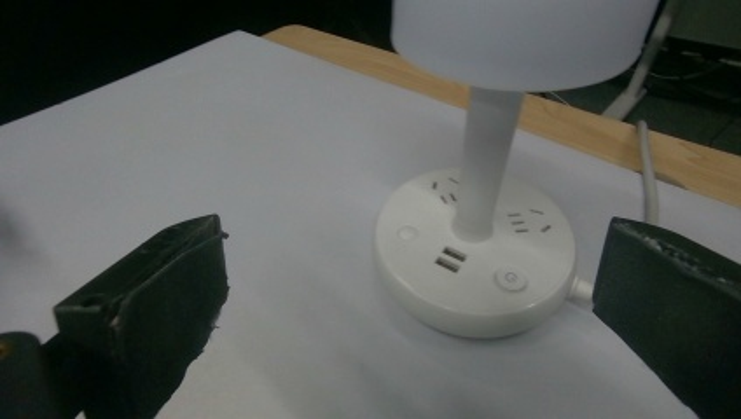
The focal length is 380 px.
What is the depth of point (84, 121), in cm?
40.2
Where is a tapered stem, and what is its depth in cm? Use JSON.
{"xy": [495, 105], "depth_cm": 16.0}
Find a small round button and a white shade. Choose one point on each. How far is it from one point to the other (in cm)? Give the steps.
Small round button: pixel (511, 280), depth ≈ 19.8 cm
White shade: pixel (532, 46), depth ≈ 11.0 cm
Difference in the image plane ≈ 8.9 cm
Depth difference = 19.8 - 11.0 = 8.8 cm
Distance = √(difference in the image plane² + depth difference²) = √(8.9² + 8.8²) = 12.5 cm
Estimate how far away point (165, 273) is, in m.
0.07
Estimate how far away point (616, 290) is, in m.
0.08
